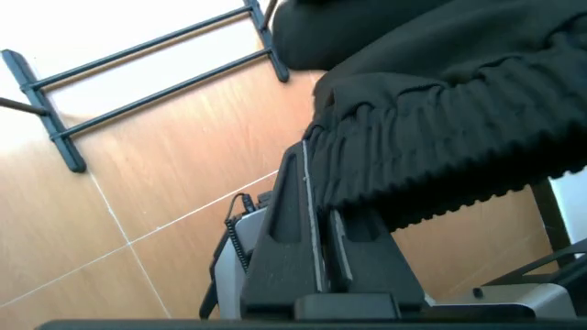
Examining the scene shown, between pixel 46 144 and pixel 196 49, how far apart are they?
0.640 meters

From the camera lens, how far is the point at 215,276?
0.897 m

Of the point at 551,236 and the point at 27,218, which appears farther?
the point at 551,236

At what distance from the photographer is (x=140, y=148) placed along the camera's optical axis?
3.678 feet

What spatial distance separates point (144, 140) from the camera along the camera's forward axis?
44.30 inches

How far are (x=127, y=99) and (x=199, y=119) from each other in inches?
10.64

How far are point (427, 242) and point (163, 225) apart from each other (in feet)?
3.798

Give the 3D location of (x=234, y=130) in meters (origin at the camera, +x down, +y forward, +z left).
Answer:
(-0.145, 1.215, 0.235)

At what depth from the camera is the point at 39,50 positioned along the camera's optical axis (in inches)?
41.00

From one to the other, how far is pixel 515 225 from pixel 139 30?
1970mm

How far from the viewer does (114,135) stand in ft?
3.605

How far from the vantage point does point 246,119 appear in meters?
1.228

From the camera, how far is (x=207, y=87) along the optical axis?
3.901 feet

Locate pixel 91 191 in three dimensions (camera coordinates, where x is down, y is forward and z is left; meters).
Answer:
(0.090, 1.077, 0.731)

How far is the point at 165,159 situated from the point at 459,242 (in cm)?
138.5

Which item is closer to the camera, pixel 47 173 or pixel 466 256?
pixel 47 173

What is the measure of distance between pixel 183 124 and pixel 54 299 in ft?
2.510

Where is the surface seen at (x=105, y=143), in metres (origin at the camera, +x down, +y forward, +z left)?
(-0.085, 1.090, 0.688)

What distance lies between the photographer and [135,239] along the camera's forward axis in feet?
3.645

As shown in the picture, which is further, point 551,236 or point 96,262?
point 551,236

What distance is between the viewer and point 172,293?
114.2 centimetres
